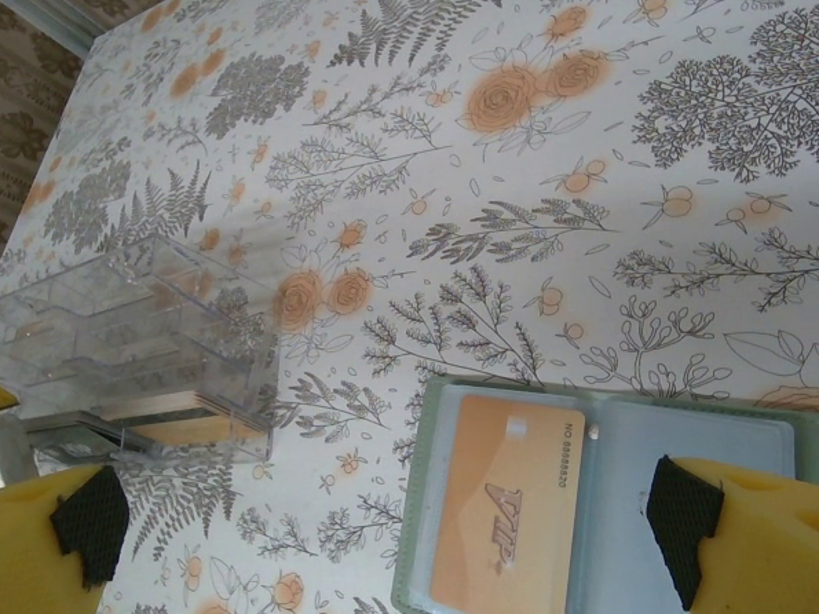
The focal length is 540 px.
<question>What lateral offset separates the tan-orange credit card seen at (509, 518) from the gripper's fingertips (cm)? Round it. Just the number. Count right as positive.</question>
<answer>5</answer>
<question>What is the vertical displacement of the card holder seen at (621, 504) from the gripper axis in the gripper's own frame (cm)? Round it. Just the number. Positive means down.</question>
<answer>9</answer>
<question>Tell me how much farther the gripper must advance to line up with the card holder seen at (621, 504). Give it in cm. Round it. Just the number.</question>
<answer>7</answer>
<question>Would the jaws have to travel up or down in the wrist-cam image to be aimed directly at the tan-orange credit card seen at (509, 518)?</question>
<answer>down</answer>
